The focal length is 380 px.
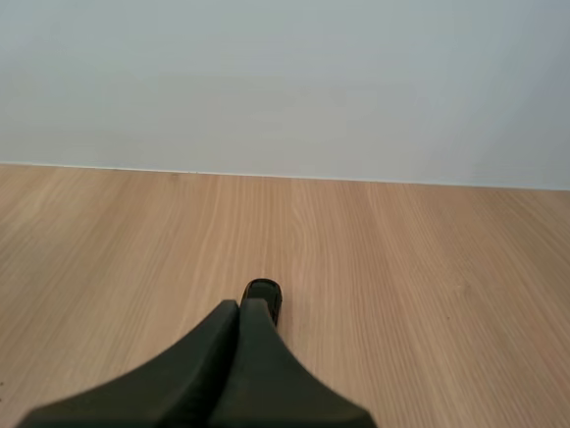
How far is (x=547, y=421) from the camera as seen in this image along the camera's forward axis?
22.3cm

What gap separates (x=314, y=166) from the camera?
426 millimetres

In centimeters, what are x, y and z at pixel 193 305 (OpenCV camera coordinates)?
(-6.7, 6.7, 27.9)

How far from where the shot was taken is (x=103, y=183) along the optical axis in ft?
1.327

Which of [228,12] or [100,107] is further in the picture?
[100,107]

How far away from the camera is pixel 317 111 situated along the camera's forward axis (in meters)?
0.387

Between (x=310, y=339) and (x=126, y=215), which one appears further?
(x=126, y=215)

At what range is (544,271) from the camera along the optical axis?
0.329m

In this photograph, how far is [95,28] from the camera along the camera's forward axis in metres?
0.342

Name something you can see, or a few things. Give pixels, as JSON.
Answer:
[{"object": "car", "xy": [263, 296]}]

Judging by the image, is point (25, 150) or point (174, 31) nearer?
point (174, 31)

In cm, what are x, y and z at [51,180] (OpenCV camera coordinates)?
(-25.0, -3.6, 40.4)

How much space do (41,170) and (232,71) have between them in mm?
243

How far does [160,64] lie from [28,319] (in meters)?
0.245

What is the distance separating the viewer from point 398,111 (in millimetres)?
387

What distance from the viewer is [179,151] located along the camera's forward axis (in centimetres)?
41.6

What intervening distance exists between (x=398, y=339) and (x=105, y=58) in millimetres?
356

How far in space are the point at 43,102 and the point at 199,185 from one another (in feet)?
0.581
